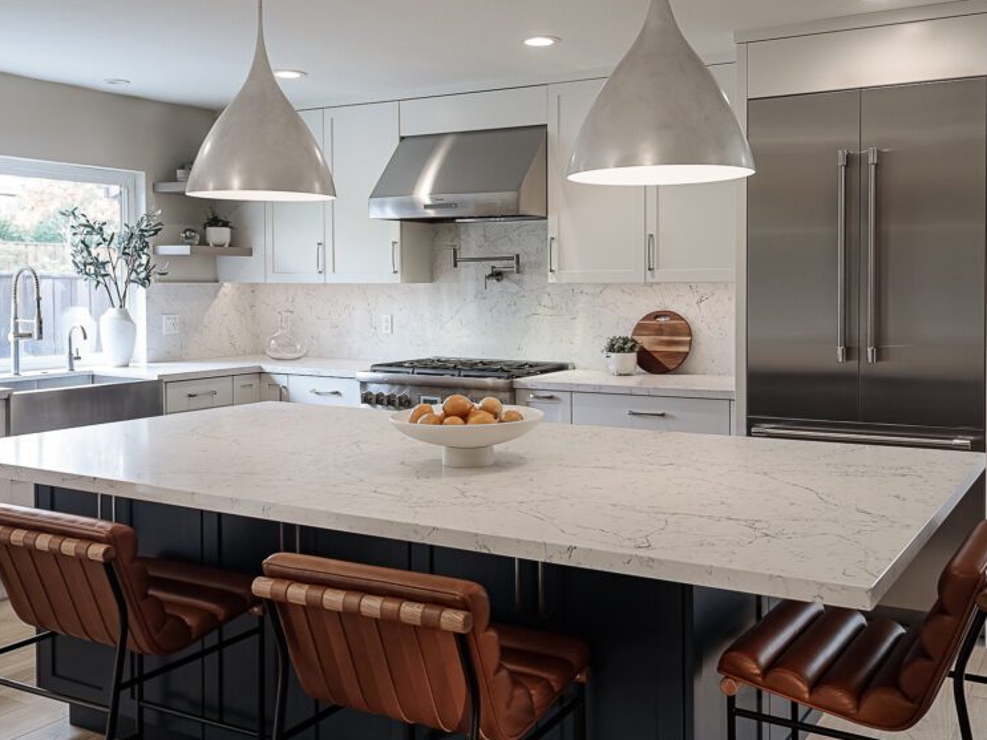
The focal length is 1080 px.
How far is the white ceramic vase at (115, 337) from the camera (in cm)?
552.3
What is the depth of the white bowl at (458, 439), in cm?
248.2
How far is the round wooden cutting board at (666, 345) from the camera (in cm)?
518.8
